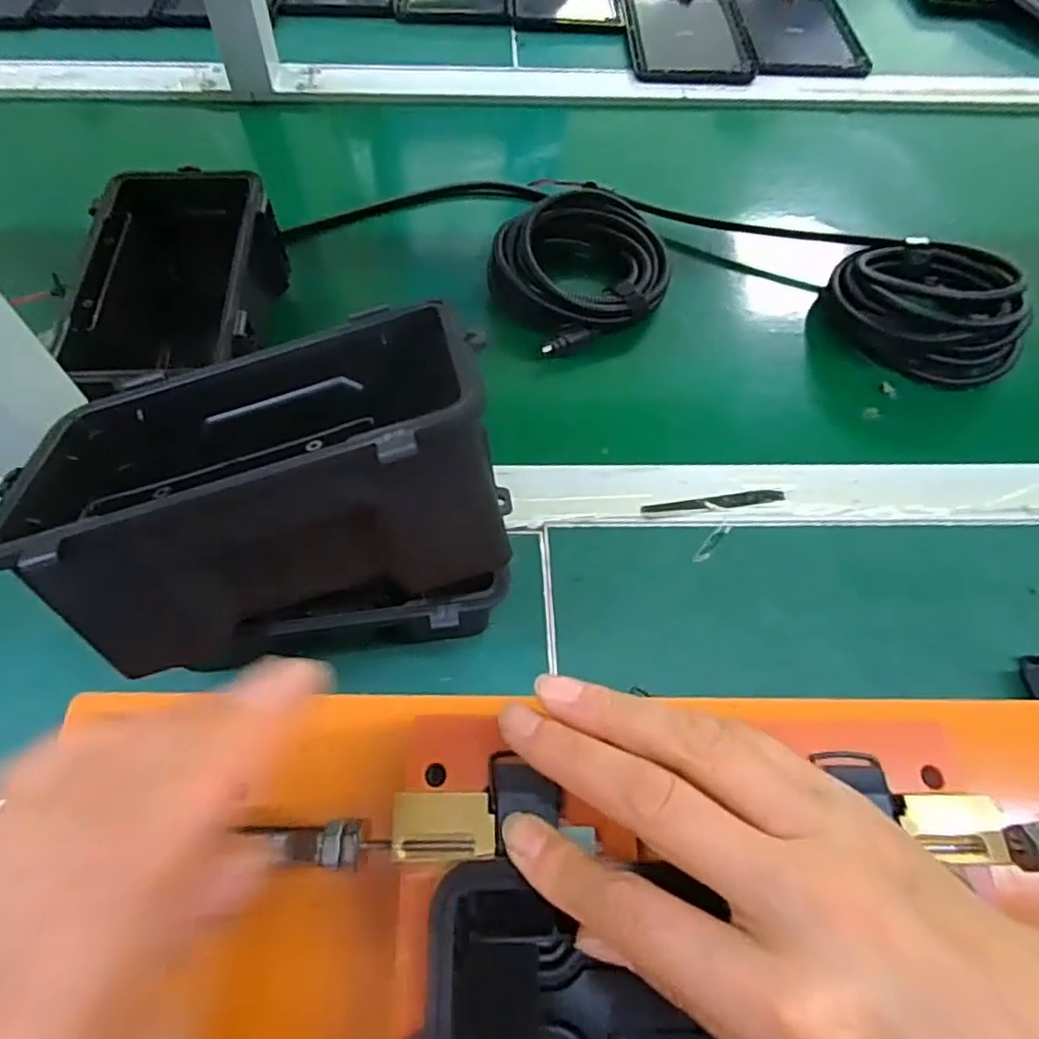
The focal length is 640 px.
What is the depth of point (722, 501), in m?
0.395
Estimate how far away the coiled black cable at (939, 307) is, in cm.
45.5
